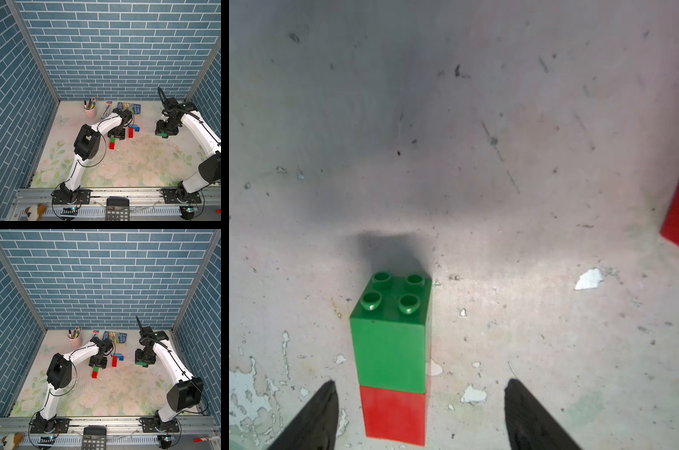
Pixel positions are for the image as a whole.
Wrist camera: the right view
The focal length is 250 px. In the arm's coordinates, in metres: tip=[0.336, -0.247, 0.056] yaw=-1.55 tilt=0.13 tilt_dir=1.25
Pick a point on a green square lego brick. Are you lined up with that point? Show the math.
Green square lego brick: at (389, 334)
Spot straight below the gripper: (424, 363)
Gap right in the picture ≈ -0.014 m
Gap up in the picture ≈ 0.012 m
Picture right, in the arm's axes = (cos(yaw), sin(yaw)) = (cos(-1.55), sin(-1.55)) = (0.021, -1.000)
Picture up, in the arm's axes = (-sin(yaw), cos(yaw)) = (1.000, 0.021)
Move = gap right * picture right + gap up * picture up = -0.014 * (0.021, -1.000) + 0.012 * (1.000, 0.021) = (0.012, 0.014) m
Goal = tip + move = (0.336, -0.247) + (0.012, 0.014) = (0.348, -0.233) m
Distance to move = sqrt(0.012^2 + 0.014^2) = 0.018 m
Lined up (within 0.02 m)? 0.018 < 0.02, so yes
